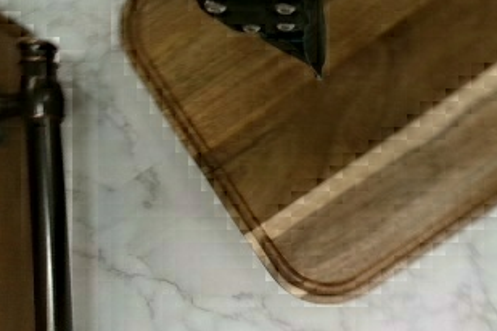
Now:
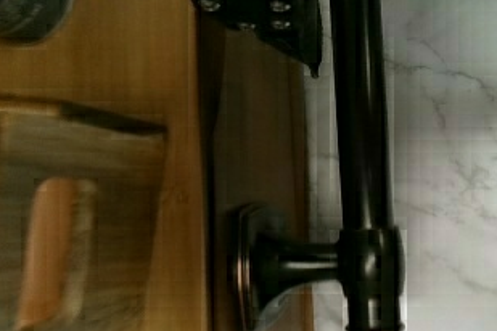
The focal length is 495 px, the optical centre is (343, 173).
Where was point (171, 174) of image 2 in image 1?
out of view
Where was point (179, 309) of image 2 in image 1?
out of view
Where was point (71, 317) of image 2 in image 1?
out of view
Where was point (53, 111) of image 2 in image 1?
out of view
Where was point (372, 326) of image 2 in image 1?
out of view
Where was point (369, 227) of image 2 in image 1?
out of view
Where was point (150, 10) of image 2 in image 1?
out of view
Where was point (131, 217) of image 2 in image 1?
out of view
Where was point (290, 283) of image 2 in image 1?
out of view
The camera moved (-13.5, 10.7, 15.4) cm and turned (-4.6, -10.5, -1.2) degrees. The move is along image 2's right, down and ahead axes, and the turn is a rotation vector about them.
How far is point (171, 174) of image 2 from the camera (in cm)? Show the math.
Same point in image 1: out of view, so can't triangulate
Depth by eye ≈ 16.9 cm
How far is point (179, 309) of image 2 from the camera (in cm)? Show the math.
Same point in image 1: out of view, so can't triangulate
Depth by eye ≈ 16.7 cm
